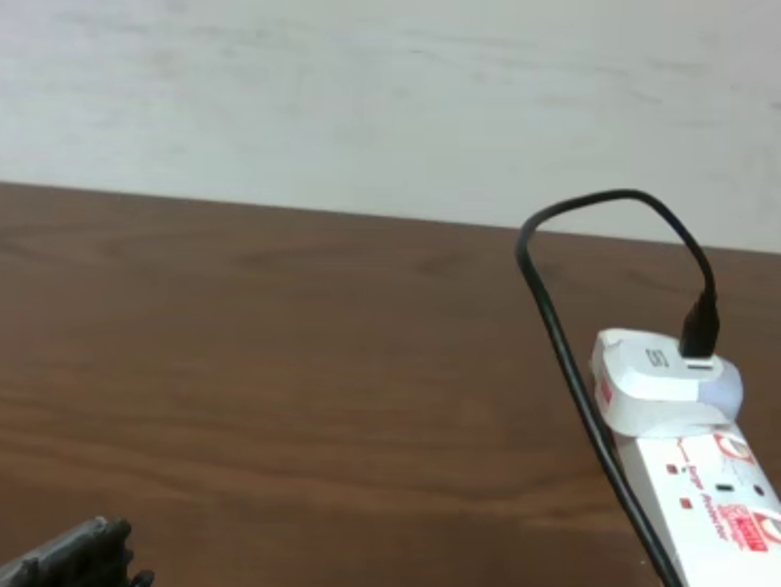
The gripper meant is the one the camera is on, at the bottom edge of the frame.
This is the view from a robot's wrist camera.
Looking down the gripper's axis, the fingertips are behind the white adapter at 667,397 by 226 mm.
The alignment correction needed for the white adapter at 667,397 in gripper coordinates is 105 mm to the right and 102 mm down.
